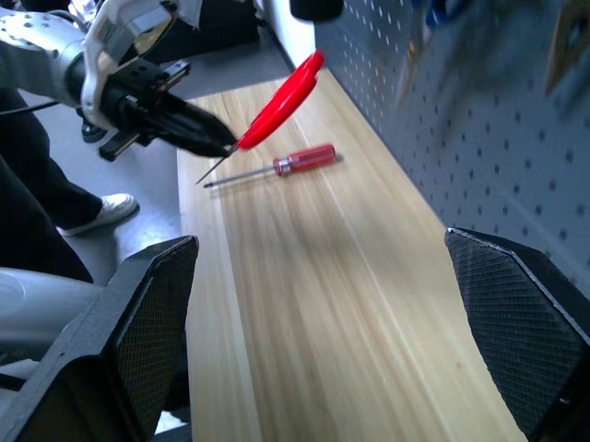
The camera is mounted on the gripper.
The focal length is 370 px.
which is nearer, the spot at (x=292, y=391) or the spot at (x=407, y=265) the spot at (x=292, y=391)
Could you figure out which of the spot at (x=513, y=371) and the spot at (x=140, y=54) is farther away? the spot at (x=140, y=54)
Judging from the image, how far is the spot at (x=431, y=373) from the spot at (x=407, y=265)? 0.107 m
what depth is the spot at (x=359, y=40) at 0.495 m
